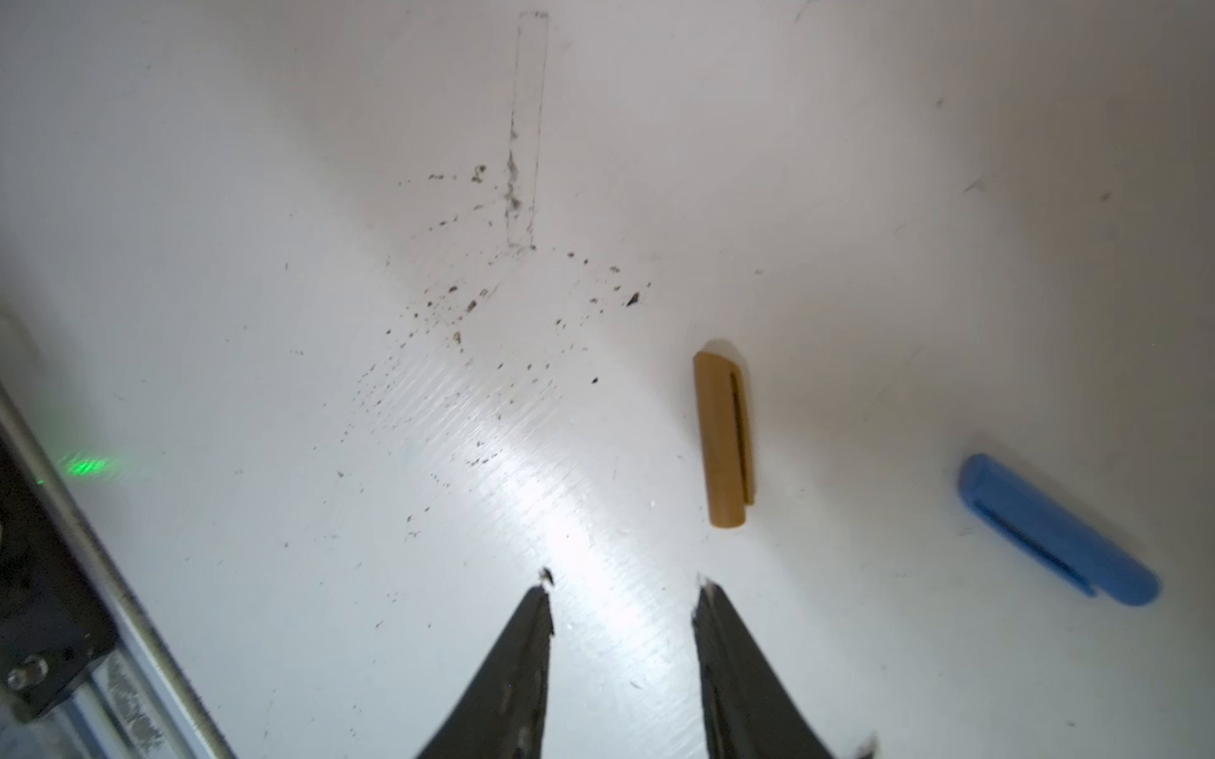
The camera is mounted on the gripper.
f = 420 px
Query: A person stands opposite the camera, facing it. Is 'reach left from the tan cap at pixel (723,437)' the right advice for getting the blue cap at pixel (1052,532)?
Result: yes
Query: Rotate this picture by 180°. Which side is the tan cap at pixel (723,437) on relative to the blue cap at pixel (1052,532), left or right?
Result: right
